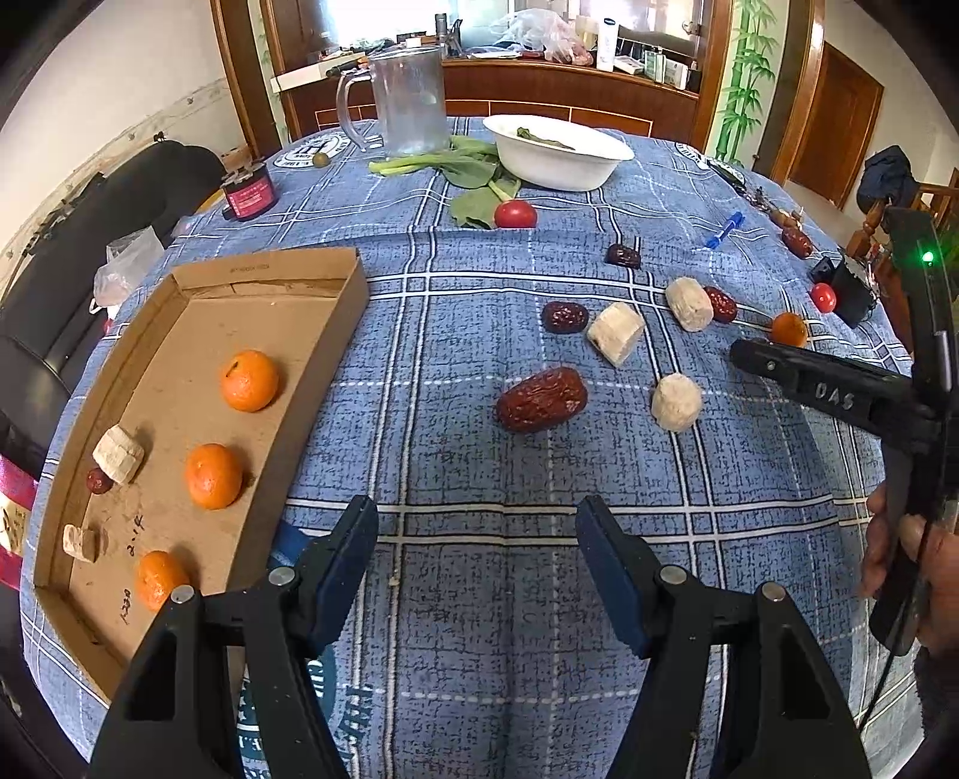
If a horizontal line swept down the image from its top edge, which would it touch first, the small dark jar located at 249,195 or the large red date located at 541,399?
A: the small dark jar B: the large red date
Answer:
A: the small dark jar
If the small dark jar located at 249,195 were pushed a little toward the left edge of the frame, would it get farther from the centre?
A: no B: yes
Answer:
B: yes
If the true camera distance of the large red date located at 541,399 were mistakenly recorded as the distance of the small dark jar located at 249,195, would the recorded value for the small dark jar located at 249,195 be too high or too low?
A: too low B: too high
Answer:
A: too low
